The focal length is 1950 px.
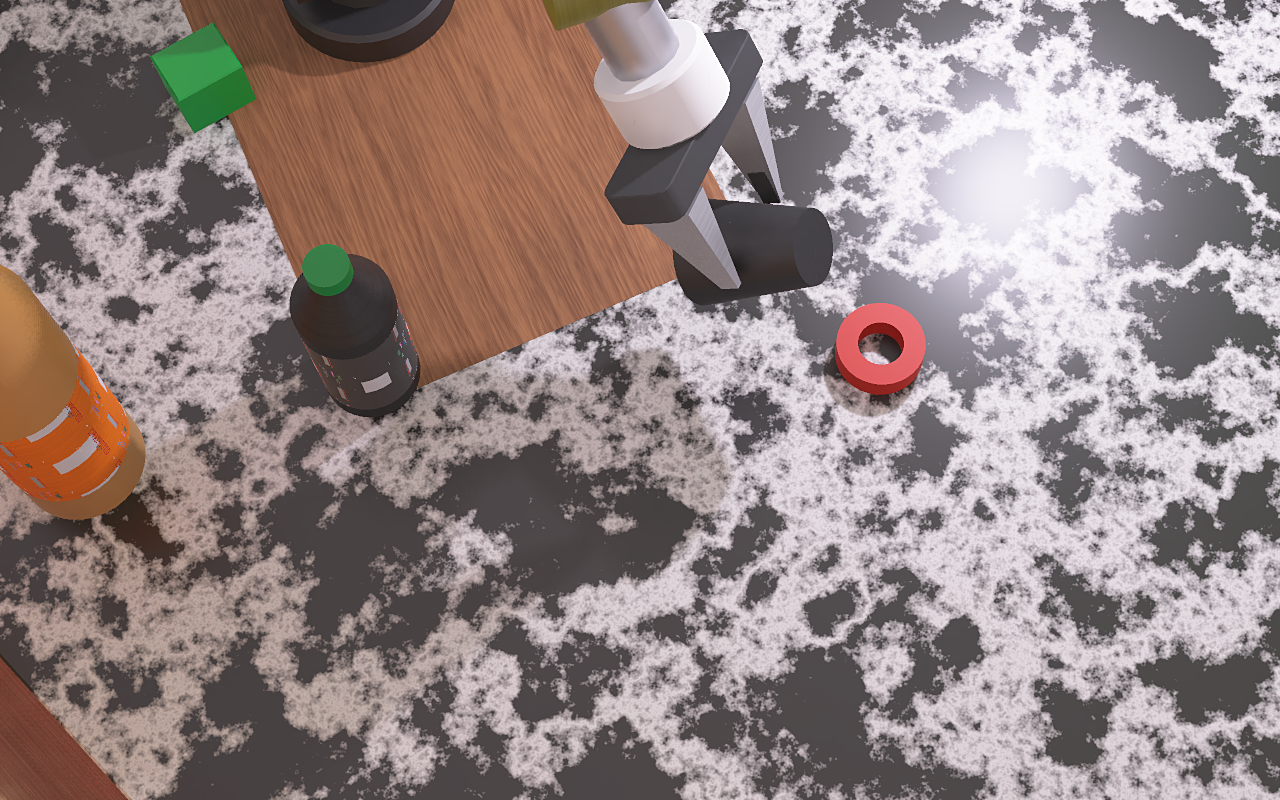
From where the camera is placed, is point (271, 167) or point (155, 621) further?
point (271, 167)

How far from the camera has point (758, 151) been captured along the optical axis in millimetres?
1266

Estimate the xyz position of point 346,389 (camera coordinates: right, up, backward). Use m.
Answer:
(-0.200, 0.007, -1.328)

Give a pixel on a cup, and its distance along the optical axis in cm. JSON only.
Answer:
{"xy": [763, 251], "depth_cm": 125.0}

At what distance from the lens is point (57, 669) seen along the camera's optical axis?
51.84 inches

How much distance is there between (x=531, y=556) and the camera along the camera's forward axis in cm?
133.3

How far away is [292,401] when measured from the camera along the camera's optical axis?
1382mm

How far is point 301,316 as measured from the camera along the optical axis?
1259 millimetres

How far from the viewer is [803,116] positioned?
145.0 cm

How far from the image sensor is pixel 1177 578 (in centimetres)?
130.9

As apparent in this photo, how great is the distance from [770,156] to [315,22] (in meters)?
0.393

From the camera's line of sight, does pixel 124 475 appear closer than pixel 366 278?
No

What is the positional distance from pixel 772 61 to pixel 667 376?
267mm

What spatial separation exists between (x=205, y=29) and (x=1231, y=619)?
2.756ft

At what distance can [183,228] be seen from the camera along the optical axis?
1436mm

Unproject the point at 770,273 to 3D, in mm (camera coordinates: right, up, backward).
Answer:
(84, 81, -1254)

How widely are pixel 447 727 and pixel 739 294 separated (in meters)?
0.345

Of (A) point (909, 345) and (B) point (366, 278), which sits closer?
(B) point (366, 278)
